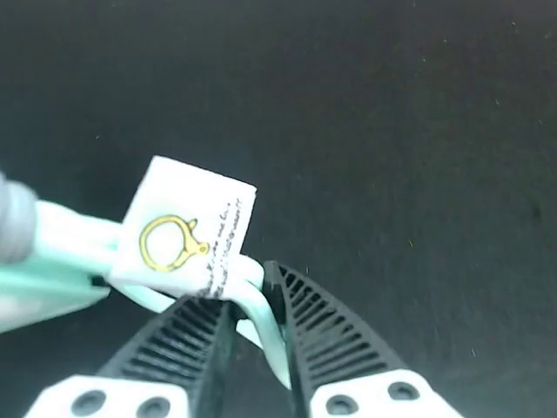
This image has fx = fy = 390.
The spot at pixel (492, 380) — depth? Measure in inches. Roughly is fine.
8 in
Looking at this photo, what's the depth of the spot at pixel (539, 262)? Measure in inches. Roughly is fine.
9 in
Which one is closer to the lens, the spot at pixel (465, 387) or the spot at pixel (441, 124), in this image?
the spot at pixel (465, 387)
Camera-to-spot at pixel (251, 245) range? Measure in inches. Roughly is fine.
9 in
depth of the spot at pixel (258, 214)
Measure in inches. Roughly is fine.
9 in
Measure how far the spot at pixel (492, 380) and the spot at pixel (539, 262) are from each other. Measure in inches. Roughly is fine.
3 in
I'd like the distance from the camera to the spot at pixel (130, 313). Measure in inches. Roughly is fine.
9 in
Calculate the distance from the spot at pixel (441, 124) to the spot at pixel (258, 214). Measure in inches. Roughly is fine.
6 in
